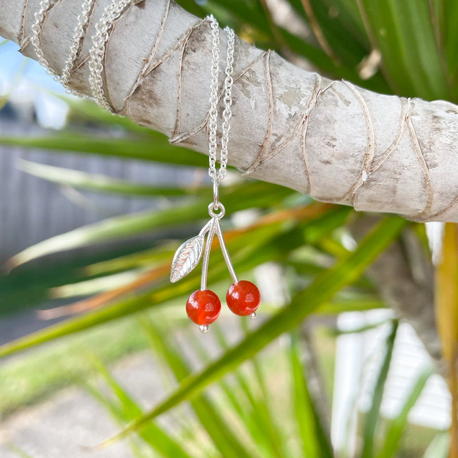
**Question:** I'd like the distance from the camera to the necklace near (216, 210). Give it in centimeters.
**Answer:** 14.1 cm

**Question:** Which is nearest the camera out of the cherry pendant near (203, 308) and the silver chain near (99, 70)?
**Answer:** the silver chain

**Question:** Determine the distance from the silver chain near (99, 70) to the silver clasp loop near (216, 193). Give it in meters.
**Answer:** 0.034 m

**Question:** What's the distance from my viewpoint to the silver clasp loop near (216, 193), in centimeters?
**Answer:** 13.6 cm

